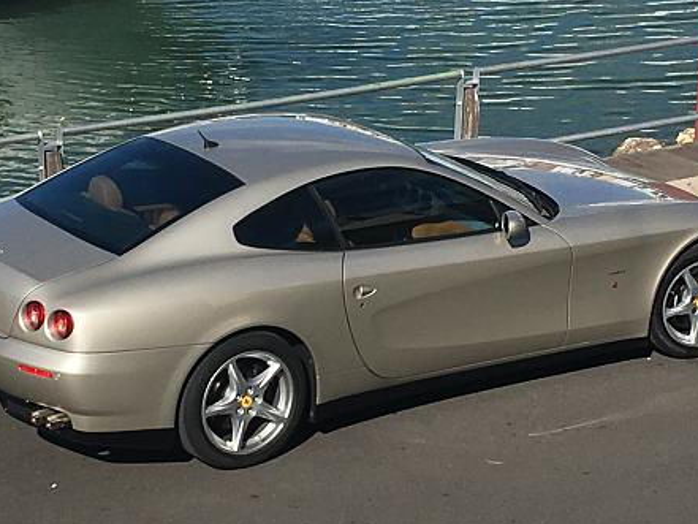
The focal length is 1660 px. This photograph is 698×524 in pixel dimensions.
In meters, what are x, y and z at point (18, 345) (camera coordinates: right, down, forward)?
(-1.39, 0.35, 6.99)

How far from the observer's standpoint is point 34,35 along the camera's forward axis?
2824 centimetres

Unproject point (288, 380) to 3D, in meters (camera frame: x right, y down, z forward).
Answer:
(-0.26, 0.52, 7.33)

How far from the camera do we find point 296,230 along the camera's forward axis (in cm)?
743

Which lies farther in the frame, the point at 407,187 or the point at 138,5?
the point at 138,5

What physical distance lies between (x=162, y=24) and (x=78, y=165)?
67.1ft

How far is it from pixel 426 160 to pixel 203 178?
1105 mm

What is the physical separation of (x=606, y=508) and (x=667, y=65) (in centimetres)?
1693

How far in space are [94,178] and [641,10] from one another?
19.3 meters

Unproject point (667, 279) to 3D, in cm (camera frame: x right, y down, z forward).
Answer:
(160, 9, 841)

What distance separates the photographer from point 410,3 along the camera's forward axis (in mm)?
26751

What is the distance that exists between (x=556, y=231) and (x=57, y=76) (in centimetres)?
1826

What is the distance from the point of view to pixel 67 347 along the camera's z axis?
22.6ft

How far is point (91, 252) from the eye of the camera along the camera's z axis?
7.18 metres

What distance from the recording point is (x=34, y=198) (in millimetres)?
7806

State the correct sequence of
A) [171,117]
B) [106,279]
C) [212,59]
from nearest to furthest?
[106,279], [171,117], [212,59]

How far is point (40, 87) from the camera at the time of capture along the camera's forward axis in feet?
80.9

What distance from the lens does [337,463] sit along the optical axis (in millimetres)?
7489

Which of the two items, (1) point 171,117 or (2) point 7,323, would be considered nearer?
(2) point 7,323

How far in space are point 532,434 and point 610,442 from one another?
360mm

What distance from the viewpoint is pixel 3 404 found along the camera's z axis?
7.19 meters

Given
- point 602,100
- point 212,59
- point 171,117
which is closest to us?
point 171,117

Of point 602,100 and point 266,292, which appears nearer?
point 266,292
